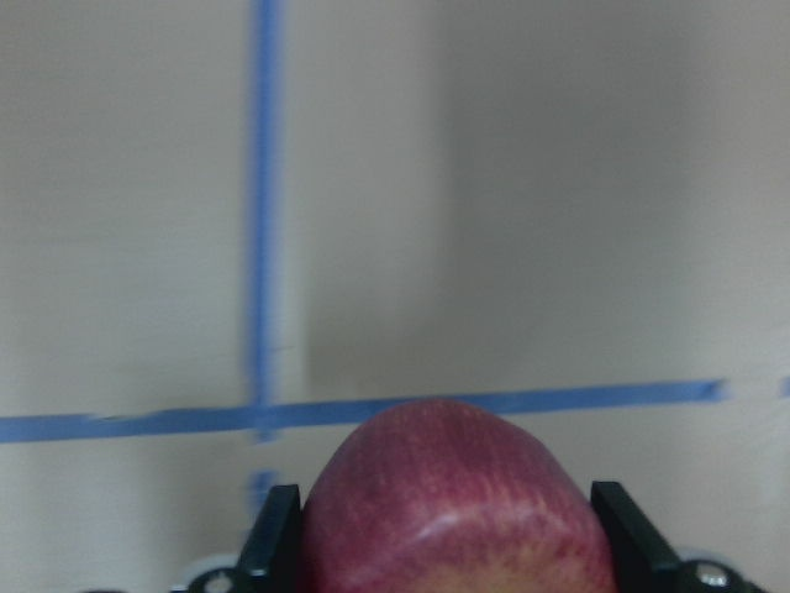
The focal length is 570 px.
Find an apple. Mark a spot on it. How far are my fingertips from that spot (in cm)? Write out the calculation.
Where the fingertips would meet: pixel (442, 504), depth ≈ 16.0 cm
Apple: pixel (440, 499), depth ≈ 11.9 cm
Forward = object depth - fingertip depth = 11.9 - 16.0 = -4.1 cm
Right of the fingertips ≈ -0.4 cm
Down from the fingertips ≈ -1.6 cm
Distance = √(forward² + right² + down²) = √((-4.1)² + (-0.4)² + (-1.6)²) = 4.4 cm
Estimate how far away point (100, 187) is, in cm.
20.7
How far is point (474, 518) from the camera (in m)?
0.117
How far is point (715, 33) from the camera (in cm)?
23.2
